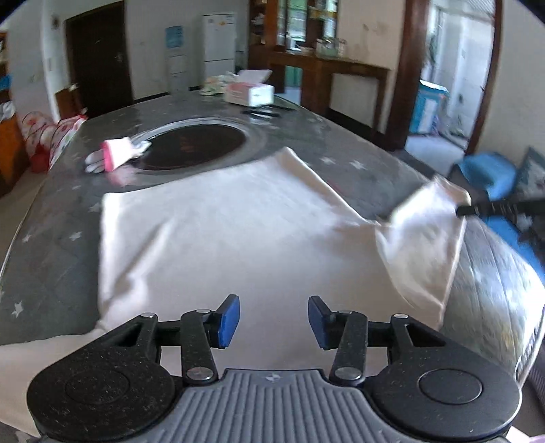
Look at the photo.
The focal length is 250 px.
Q1. Depth of pixel (117, 350) from the viewer? [millimeters]
A1. 61

Q2. Depth-wise, pixel (101, 211) or pixel (170, 96): which comes first?
A2. pixel (101, 211)

Q3. whether pixel (456, 140) is farther from the viewer than pixel (336, 303)
A3. yes

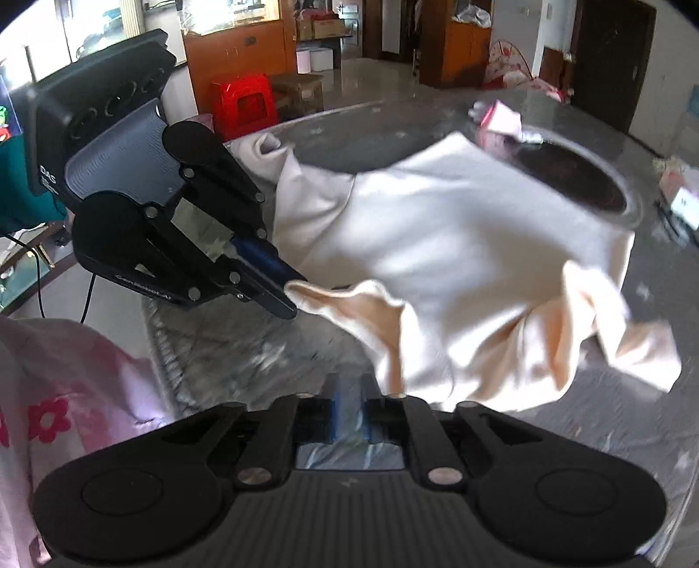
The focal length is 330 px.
Q4. Depth of pixel (363, 143) from the viewer? [millimeters]
A4. 411

Q5. Depth-wise, pixel (615, 210) or pixel (397, 89): which comes first?
A5. pixel (615, 210)

Q6. whether pixel (446, 355) is farther from the viewer than pixel (356, 117)
A6. no

